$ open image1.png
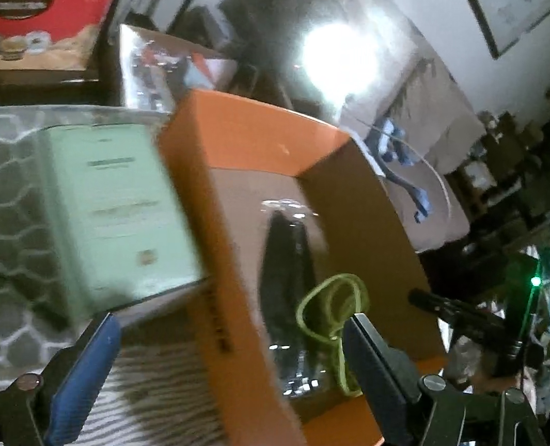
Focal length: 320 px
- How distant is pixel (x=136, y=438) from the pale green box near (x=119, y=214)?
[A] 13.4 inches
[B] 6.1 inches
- [B]
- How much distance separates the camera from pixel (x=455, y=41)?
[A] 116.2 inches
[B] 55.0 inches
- [B]
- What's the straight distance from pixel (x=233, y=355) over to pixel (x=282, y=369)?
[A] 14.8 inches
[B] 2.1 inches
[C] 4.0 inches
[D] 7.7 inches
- [C]
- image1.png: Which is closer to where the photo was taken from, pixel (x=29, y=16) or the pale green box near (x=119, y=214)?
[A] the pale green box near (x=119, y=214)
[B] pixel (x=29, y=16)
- [A]
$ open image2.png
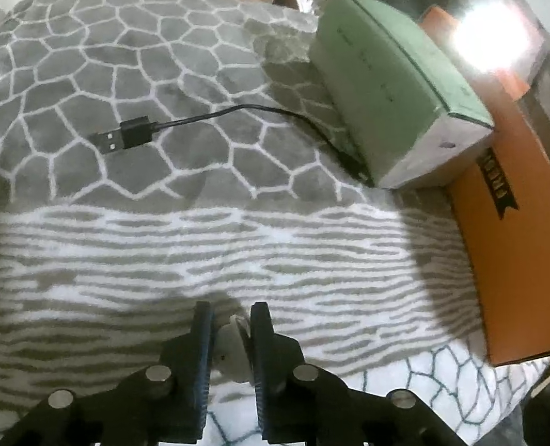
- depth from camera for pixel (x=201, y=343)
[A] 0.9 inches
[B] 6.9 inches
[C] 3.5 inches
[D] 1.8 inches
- [C]
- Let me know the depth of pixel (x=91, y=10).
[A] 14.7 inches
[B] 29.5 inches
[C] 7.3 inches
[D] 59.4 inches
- [C]
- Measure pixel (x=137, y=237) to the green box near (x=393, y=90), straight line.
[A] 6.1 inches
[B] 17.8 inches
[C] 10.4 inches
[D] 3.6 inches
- [A]
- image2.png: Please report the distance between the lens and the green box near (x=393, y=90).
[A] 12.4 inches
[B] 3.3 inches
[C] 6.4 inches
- [C]
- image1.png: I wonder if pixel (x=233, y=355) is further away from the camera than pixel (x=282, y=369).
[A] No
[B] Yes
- [A]
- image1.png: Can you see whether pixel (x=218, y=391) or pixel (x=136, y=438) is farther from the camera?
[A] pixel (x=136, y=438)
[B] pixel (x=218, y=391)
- [B]
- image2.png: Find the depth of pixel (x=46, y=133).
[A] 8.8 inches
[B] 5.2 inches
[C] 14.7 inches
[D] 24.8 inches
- [B]
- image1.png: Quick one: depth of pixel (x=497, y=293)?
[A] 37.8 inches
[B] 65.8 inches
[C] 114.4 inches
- [B]
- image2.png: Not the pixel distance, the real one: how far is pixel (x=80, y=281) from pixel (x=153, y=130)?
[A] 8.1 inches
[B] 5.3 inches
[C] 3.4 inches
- [C]
